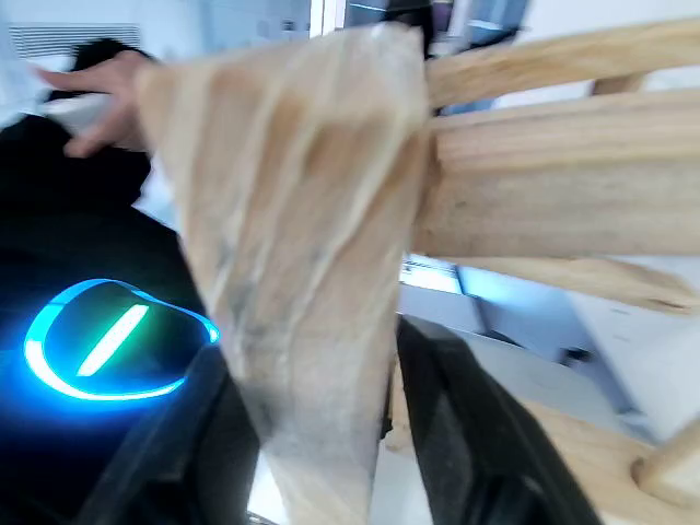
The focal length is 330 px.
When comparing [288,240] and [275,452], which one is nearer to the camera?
[288,240]

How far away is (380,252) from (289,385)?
0.105ft

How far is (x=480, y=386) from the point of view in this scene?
64mm

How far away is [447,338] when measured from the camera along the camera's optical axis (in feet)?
0.241

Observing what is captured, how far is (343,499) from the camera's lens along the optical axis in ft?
0.287

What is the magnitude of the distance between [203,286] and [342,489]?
0.206ft

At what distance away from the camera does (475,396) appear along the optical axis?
0.203ft

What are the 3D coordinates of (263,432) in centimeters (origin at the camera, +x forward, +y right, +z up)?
(7.4, -1.9, -3.2)

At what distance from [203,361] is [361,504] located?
58 mm

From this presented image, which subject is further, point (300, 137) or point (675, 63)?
point (675, 63)

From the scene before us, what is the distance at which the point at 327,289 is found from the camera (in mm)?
58

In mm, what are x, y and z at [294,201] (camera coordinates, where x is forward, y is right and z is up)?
(54, -8, 14)

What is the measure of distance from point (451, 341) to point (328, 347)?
0.093 feet

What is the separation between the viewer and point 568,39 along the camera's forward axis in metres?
0.082

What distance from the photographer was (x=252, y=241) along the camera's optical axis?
0.057 metres

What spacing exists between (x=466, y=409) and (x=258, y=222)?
49 mm

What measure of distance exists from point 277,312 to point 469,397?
39 millimetres

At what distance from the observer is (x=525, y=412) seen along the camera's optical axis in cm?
6.3

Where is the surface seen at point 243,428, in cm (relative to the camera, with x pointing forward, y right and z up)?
(7.0, -2.1, -2.9)

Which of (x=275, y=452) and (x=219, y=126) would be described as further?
(x=275, y=452)

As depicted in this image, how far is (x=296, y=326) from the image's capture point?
0.060m
